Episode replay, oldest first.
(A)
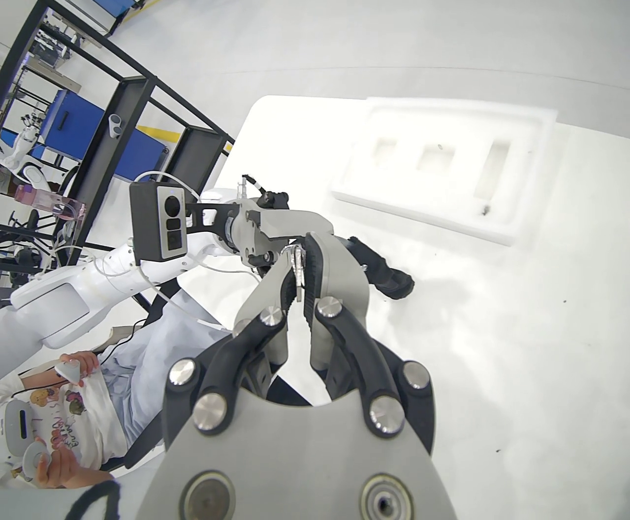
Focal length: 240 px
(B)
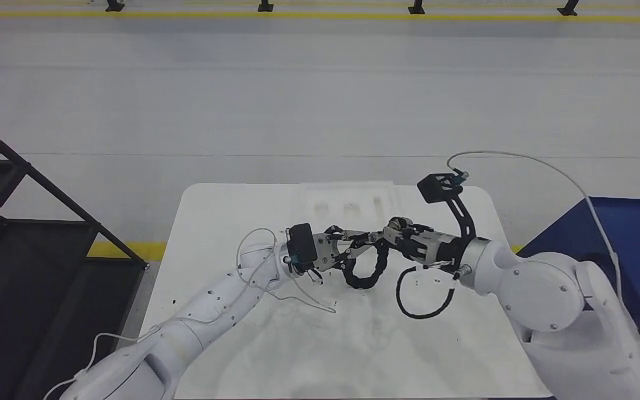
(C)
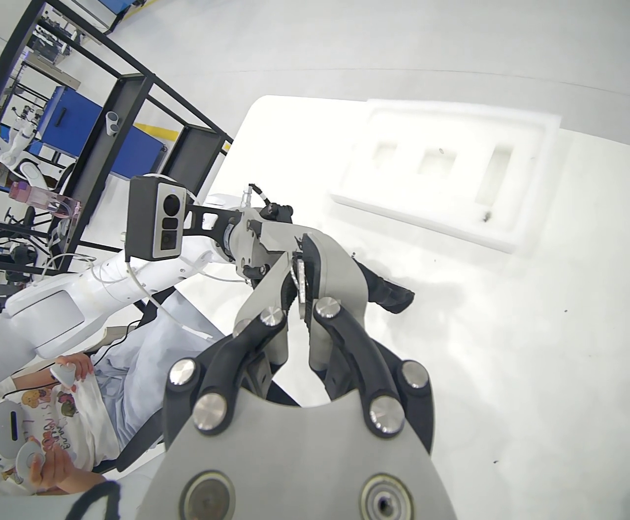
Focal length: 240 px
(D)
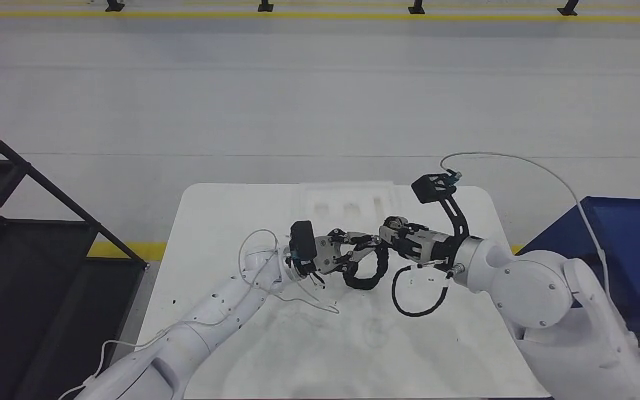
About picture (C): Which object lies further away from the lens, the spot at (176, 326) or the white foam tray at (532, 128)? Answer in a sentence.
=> I think the spot at (176, 326).
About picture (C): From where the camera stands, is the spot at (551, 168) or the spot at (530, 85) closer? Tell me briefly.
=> The spot at (551, 168), I think.
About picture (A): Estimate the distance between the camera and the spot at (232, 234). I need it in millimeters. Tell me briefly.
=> About 267 millimetres.
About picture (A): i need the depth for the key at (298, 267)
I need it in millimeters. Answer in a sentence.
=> It's about 117 millimetres away.
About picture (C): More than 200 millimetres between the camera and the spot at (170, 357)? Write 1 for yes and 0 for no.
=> 1
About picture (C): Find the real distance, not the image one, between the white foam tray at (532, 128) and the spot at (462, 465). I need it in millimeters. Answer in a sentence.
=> They're about 493 millimetres apart.
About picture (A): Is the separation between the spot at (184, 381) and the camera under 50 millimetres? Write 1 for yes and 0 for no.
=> 0
